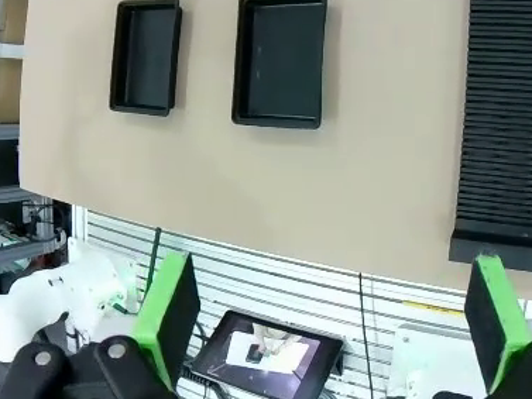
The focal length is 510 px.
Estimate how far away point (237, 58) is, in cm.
71.5
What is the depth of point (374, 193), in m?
0.669
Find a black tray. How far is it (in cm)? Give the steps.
Position in the image: (278, 23)
Endpoints: (236, 55), (322, 60)
Size in the image = √((322 - 236)² + (60 - 55)²) = 86 px
Physical size ≈ 12.6 cm
Distance from the camera = focal length × physical size / size in the image = 510 × 12.6 / 86 = 74.7 cm
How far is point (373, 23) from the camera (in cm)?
66.4
